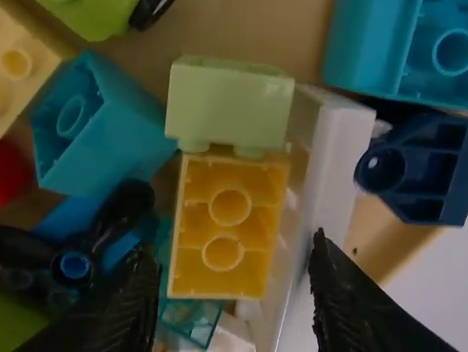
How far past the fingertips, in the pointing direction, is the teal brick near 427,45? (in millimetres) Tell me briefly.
Something like 40 millimetres.

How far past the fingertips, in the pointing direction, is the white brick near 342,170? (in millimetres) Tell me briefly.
Something like 11 millimetres.

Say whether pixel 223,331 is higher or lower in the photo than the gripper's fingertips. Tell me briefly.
In the photo, pixel 223,331 appears lower than the gripper's fingertips.

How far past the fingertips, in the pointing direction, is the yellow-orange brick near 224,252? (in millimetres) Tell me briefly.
Something like 11 millimetres.

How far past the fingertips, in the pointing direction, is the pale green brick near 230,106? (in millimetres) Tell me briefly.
Something like 17 millimetres.

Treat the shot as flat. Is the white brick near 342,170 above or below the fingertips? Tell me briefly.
The white brick near 342,170 appears above the fingertips in the shot.

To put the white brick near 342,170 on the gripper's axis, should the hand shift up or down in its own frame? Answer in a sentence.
Move up.

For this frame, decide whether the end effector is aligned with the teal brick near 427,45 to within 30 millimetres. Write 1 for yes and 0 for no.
0

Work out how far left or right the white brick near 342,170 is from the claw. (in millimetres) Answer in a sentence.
It comes to 29 millimetres right.

